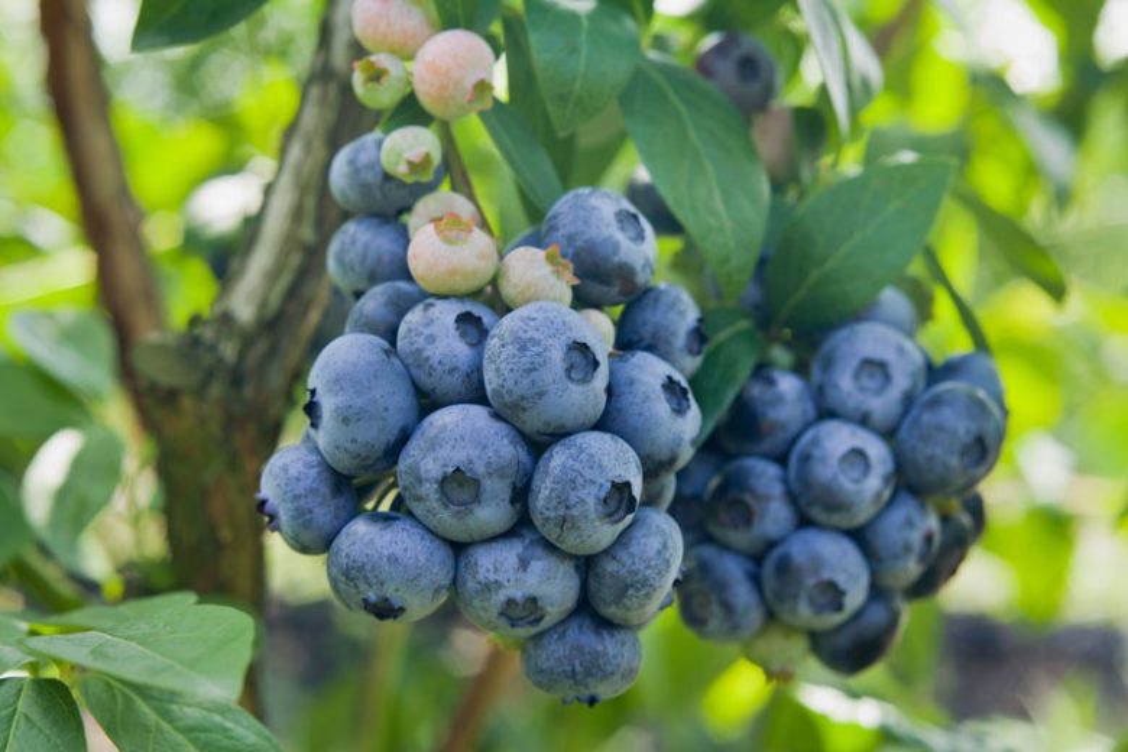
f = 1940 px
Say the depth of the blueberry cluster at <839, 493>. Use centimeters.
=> about 26.1 cm
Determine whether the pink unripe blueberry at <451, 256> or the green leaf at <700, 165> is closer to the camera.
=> the pink unripe blueberry
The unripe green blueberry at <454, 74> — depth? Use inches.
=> about 9.5 in
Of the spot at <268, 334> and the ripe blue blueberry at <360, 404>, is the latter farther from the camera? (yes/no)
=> no
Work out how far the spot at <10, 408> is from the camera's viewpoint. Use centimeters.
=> about 34.0 cm
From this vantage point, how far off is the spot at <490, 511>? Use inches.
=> about 8.7 in
